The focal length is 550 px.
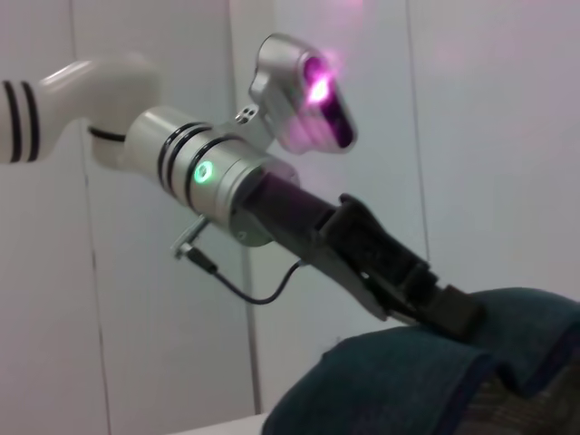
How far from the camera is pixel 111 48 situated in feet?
3.900

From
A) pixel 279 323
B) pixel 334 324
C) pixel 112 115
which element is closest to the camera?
pixel 112 115

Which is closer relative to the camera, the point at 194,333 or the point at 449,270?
the point at 449,270

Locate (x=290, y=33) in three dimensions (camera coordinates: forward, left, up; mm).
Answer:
(908, 10, 306)

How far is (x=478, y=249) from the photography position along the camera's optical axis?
550mm

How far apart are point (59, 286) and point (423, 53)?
94.7 centimetres

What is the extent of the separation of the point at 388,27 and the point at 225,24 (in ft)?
2.328

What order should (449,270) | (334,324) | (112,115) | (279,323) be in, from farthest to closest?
1. (279,323)
2. (334,324)
3. (449,270)
4. (112,115)

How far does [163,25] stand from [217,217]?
3.224 feet

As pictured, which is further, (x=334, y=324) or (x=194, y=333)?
(x=194, y=333)

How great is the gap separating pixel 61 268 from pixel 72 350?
0.610 feet

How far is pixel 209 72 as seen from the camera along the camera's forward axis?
1.254m

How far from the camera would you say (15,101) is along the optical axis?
1.311 ft

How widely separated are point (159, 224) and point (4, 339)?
399 millimetres

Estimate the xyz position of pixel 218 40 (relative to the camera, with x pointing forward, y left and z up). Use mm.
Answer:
(1259, 177, 409)

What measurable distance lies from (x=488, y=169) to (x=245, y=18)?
74.1 centimetres

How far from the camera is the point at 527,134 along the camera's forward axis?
47.8 centimetres

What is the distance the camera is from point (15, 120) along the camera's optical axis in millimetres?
400

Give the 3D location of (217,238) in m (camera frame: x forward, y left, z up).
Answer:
(1.283, 0.186, -0.045)

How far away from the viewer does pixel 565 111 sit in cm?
44.0

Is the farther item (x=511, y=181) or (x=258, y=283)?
(x=258, y=283)

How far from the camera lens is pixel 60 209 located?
118.2 cm

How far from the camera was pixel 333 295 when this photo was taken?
2.854 feet
